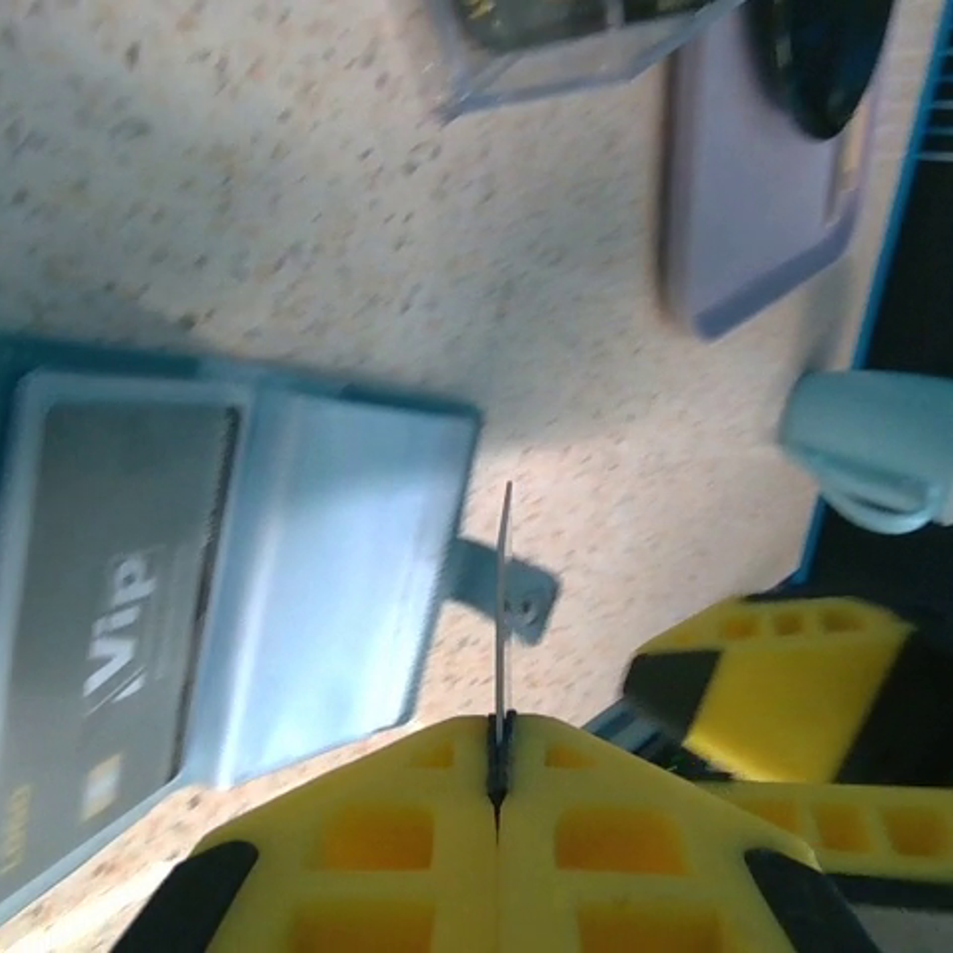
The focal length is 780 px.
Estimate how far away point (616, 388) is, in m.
0.307
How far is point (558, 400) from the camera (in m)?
0.276
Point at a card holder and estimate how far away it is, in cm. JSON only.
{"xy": [310, 495], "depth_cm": 18.5}
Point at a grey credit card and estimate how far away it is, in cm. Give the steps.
Location: (106, 541)
Endpoints: (47, 870), (130, 401)
Size in the image = sqrt((130 - 47)^2 + (870 - 401)^2) = 476 px
True size: about 8.7 cm
Depth = focal length * true size / size in the image = 780 * 8.7 / 476 = 14.3 cm
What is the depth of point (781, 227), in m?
0.387
